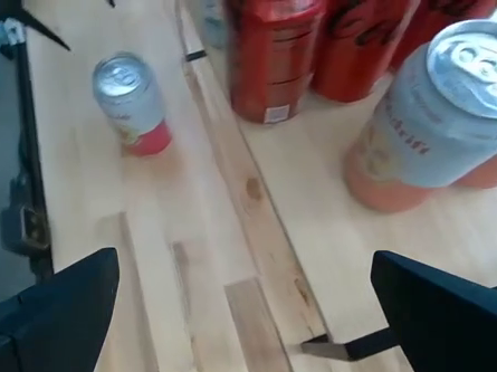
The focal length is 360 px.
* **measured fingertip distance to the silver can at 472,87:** 136 mm
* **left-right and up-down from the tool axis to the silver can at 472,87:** right 103 mm and up 46 mm
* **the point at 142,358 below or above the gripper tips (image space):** below
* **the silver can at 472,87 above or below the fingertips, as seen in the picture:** above
